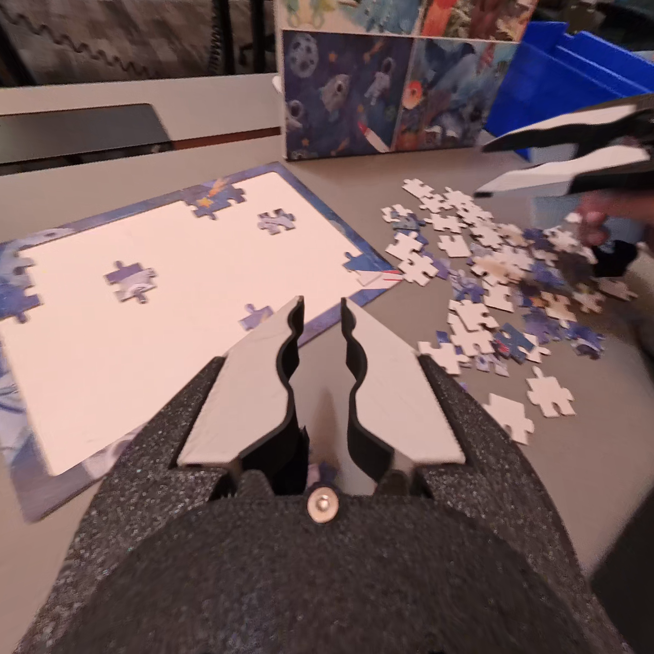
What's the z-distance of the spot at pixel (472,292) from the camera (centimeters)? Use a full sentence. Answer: The distance from the camera to the spot at pixel (472,292) is 26.7 cm.
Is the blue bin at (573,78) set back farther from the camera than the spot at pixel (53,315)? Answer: Yes
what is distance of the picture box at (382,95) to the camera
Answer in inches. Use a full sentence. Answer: The picture box at (382,95) lies at roughly 12.7 in from the camera.
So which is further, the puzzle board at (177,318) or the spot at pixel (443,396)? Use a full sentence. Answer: When the puzzle board at (177,318) and the spot at pixel (443,396) are compared by camera distance, the farther is the puzzle board at (177,318).
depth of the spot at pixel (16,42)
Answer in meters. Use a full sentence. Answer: The depth of the spot at pixel (16,42) is 1.704 m.
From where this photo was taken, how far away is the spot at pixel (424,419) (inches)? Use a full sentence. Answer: The spot at pixel (424,419) is at a depth of 2.9 in.
